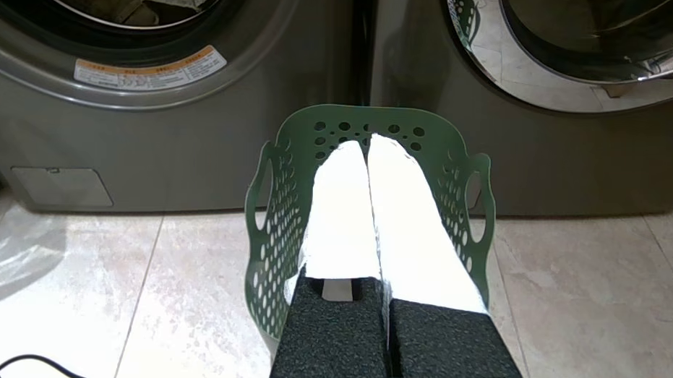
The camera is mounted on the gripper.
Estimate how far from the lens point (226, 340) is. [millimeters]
791 millimeters
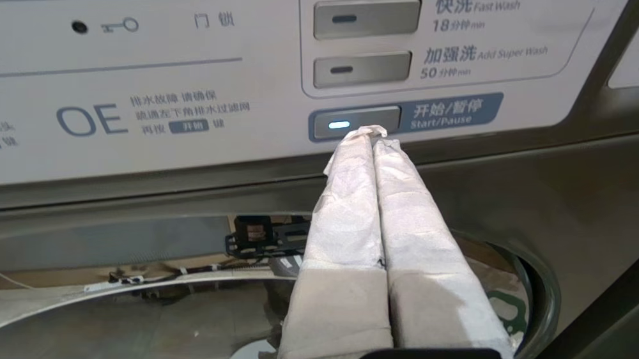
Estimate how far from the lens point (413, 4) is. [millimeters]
96 millimeters
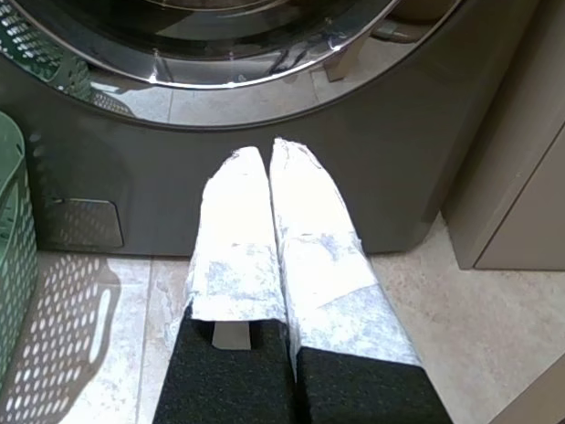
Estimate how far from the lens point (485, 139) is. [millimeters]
793 millimeters
